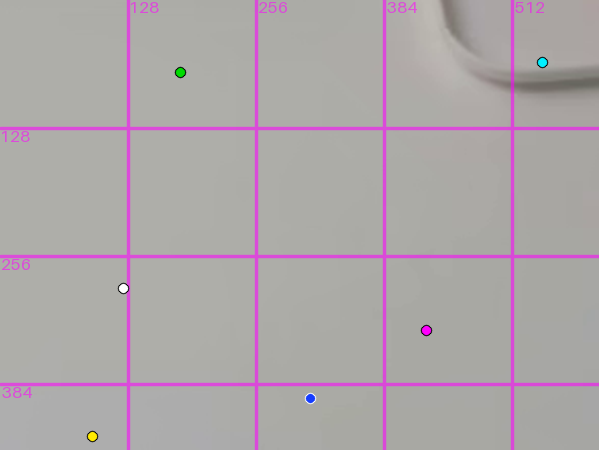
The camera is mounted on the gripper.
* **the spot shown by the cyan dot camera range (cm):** 54.9
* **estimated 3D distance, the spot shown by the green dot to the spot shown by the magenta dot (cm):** 16.5
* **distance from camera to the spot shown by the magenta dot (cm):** 45.4
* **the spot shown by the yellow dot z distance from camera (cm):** 42.0
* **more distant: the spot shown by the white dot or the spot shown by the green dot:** spot shown by the green dot
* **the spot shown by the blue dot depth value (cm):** 43.4
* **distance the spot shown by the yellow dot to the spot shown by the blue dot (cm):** 7.7
